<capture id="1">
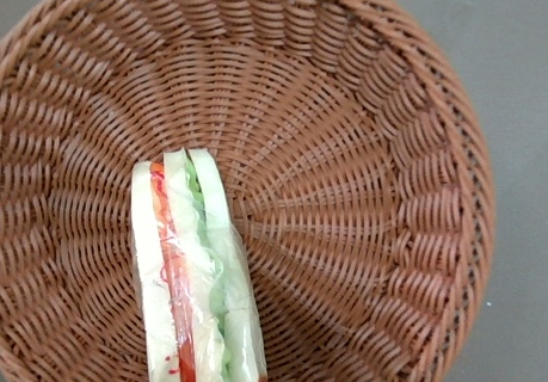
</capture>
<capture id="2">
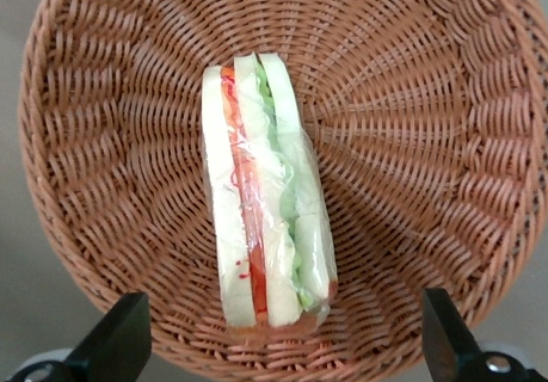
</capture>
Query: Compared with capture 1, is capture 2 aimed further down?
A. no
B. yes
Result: B
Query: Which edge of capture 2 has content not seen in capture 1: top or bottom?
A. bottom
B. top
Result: A
